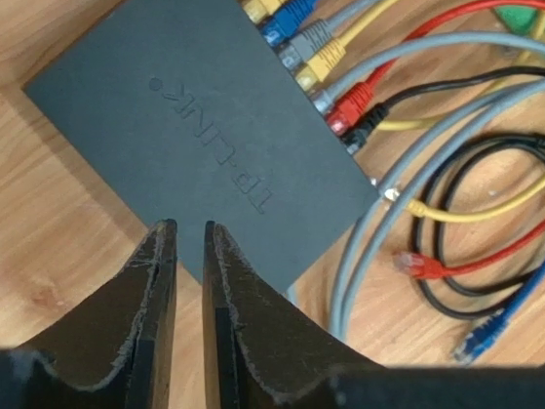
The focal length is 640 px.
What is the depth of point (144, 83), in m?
0.286
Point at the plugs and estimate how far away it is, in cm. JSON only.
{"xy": [299, 44], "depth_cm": 31.2}
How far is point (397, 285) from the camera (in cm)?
40.2
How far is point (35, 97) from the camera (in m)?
0.274
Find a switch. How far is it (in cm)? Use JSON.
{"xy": [190, 108], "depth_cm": 29.5}
